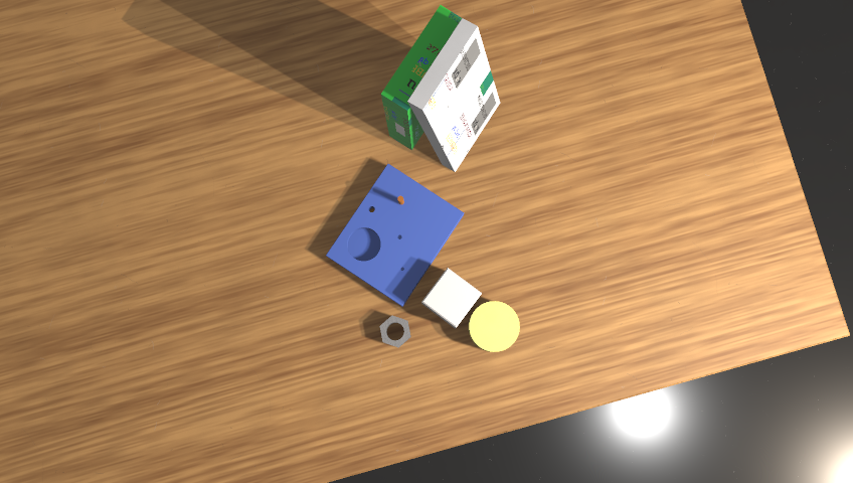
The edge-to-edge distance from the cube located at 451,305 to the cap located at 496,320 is 0.5 cm.
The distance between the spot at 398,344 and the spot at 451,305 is 7.8 cm.
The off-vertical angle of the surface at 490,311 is 90 deg.
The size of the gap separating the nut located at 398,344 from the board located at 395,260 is 1.3 cm.
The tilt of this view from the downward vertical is 7 deg.
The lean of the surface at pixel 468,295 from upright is 90 deg.
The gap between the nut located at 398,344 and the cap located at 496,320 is 6.6 cm.
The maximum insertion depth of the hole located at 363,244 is 1.1 cm.
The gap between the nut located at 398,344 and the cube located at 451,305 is 2.5 cm.
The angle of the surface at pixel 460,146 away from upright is 12 deg.
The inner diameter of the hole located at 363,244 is 3.9 cm.
